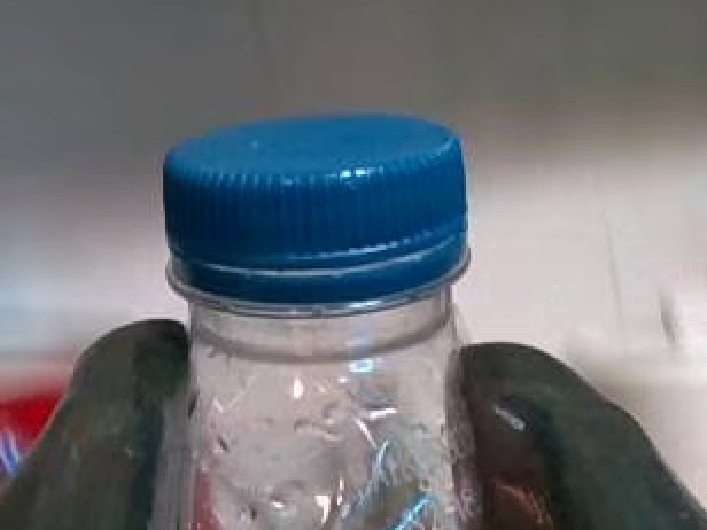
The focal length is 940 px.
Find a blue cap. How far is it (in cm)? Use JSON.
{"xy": [313, 209], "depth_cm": 8.0}
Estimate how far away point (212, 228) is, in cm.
8.5
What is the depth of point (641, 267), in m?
0.85
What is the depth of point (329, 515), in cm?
9.3
